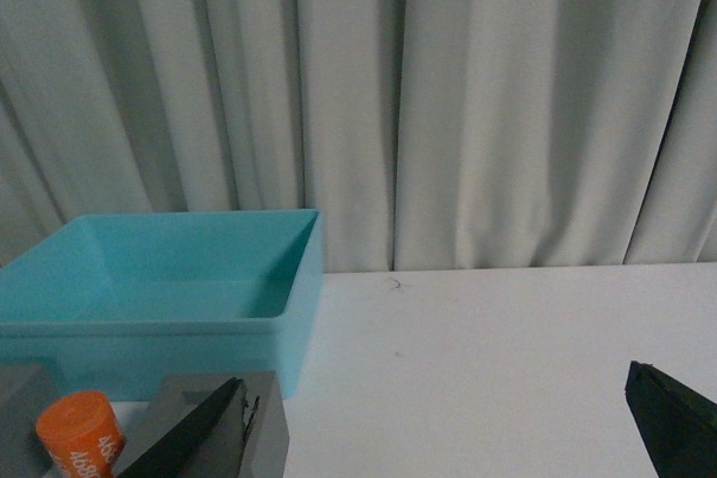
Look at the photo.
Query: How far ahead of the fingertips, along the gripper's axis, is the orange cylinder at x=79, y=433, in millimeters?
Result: 156 millimeters.
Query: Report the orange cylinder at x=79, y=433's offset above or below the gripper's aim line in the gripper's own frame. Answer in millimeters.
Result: Down by 195 millimeters.
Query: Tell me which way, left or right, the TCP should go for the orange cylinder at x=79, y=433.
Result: Left.
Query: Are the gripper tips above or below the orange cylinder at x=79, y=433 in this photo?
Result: Above.
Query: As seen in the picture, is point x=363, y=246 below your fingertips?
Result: No.
